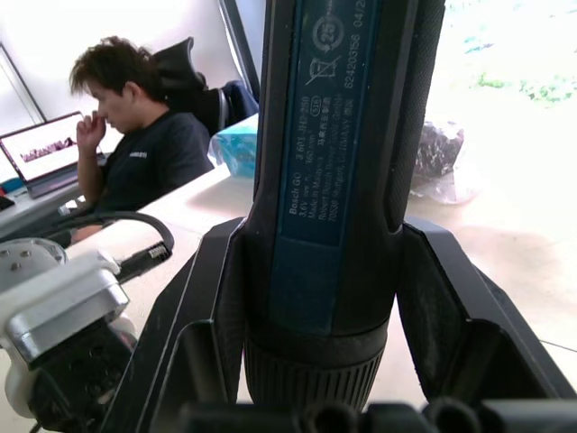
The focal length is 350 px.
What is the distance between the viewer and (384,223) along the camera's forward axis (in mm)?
71

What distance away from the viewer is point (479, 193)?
0.40 metres

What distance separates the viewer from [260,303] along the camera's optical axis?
0.08m

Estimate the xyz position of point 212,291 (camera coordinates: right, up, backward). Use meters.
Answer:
(-0.014, -0.014, -0.062)

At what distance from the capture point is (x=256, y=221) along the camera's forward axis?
3.02 inches

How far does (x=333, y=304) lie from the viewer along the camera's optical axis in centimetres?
7.6

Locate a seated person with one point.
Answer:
(134, 136)

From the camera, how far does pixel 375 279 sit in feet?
0.25

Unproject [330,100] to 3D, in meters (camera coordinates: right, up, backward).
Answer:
(0.007, 0.021, -0.064)

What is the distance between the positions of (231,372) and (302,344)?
0.058ft

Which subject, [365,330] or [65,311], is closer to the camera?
[365,330]

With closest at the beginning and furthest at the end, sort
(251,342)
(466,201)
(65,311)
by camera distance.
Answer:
(251,342) < (65,311) < (466,201)

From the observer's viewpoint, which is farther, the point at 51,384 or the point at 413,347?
the point at 51,384

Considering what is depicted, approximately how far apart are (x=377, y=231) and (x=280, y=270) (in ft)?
0.07

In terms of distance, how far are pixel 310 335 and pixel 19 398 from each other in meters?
0.15

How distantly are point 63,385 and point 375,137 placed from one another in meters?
0.16

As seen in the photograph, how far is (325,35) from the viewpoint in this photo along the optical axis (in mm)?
61

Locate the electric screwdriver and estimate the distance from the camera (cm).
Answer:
(339, 136), 6.5 cm

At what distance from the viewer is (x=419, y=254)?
0.237 ft
